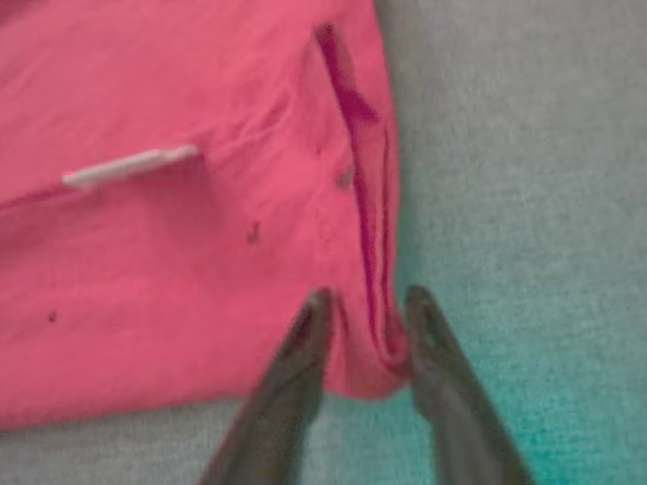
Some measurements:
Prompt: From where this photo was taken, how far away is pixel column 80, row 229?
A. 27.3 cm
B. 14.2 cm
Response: B. 14.2 cm

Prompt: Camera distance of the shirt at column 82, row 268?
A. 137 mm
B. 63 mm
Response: A. 137 mm

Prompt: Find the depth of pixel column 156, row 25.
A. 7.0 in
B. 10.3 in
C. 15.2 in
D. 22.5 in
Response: A. 7.0 in

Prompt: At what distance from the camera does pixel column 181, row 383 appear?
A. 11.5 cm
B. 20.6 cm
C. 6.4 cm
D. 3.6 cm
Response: A. 11.5 cm

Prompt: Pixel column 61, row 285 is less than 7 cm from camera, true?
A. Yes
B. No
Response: B. No

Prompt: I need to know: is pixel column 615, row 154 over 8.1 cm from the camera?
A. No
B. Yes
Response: B. Yes

